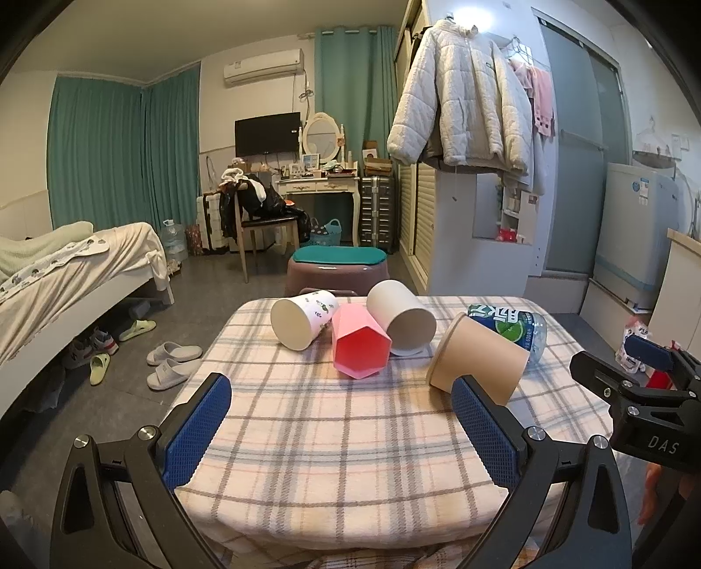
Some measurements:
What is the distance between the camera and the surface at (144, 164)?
Approx. 2523 mm.
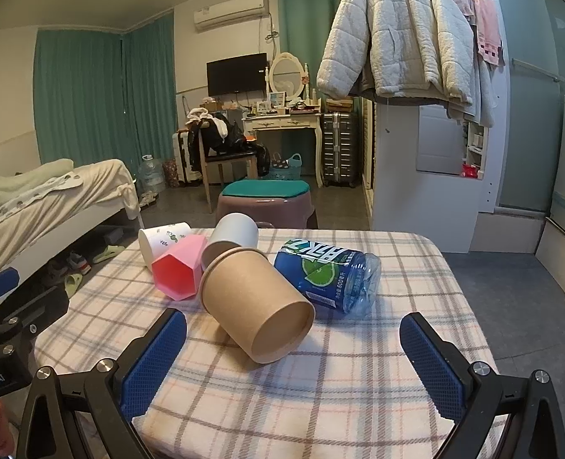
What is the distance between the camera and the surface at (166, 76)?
Approx. 2714 mm.
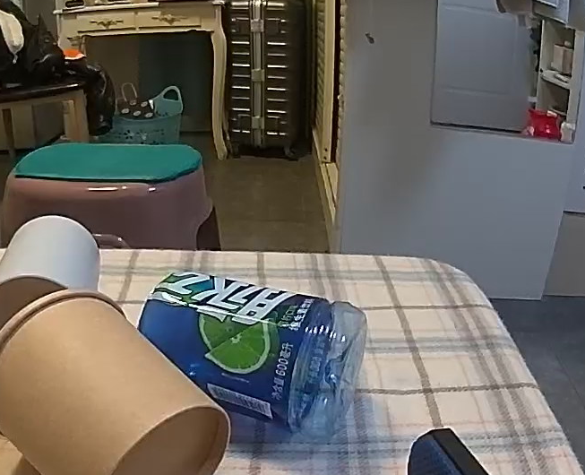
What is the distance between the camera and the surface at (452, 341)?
Approx. 364 mm.
